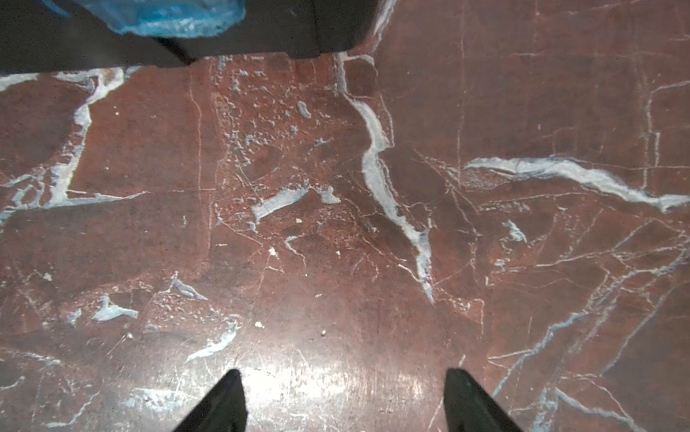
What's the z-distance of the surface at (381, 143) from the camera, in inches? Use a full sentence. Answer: The camera sees the surface at (381, 143) at a depth of 6.6 inches.
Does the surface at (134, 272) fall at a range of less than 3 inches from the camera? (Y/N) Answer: N
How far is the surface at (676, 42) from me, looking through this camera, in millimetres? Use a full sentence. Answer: In this image, the depth of the surface at (676, 42) is roughly 165 millimetres.
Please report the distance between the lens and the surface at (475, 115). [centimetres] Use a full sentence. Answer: In camera coordinates, the surface at (475, 115) has a depth of 16.6 centimetres.
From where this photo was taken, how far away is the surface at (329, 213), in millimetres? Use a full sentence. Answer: The distance from the camera to the surface at (329, 213) is 168 millimetres.
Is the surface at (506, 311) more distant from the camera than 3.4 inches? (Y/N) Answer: Y
